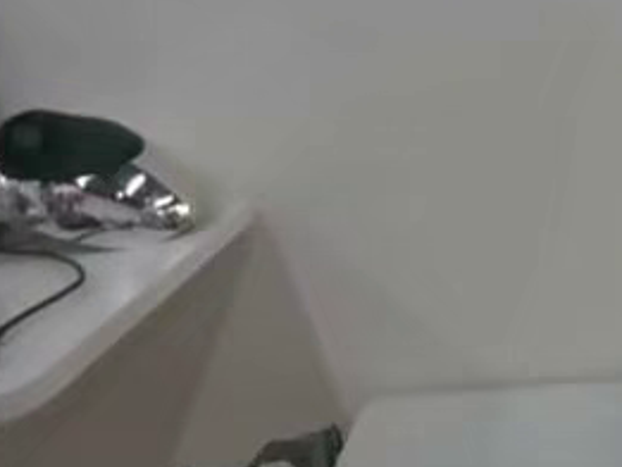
far object the point at x=79, y=413 vs the point at x=289, y=39: point at x=79, y=413
the point at x=127, y=170 depth estimate (inches): 27.6
viewer distance to the point at x=556, y=320 (inches): 27.1
the point at x=585, y=172 observed depth (inches): 25.2
the point at x=565, y=253 distance to camera (inches): 26.2
the point at x=229, y=79 distance from lens (inches): 28.0
the point at x=585, y=172 / the point at x=229, y=79 distance (inches): 12.5
